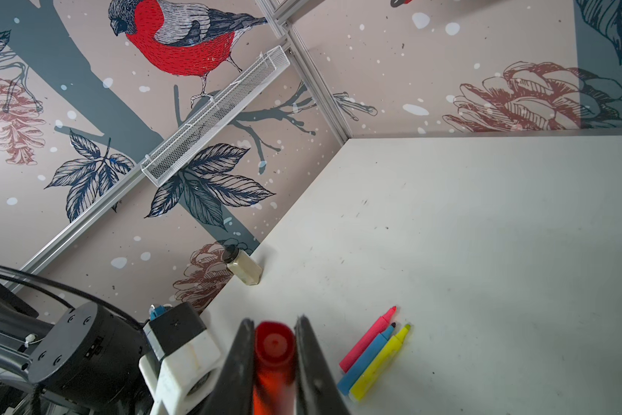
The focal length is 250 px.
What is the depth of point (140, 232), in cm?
66.5
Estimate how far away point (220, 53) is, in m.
0.70
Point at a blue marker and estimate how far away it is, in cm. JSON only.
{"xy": [360, 366], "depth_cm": 36.1}
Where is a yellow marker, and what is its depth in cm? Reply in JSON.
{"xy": [387, 352], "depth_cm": 35.3}
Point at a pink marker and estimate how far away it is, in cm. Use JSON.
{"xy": [382, 323], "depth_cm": 38.3}
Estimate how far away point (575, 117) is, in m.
0.43
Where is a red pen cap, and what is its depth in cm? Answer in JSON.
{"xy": [274, 389], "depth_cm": 6.9}
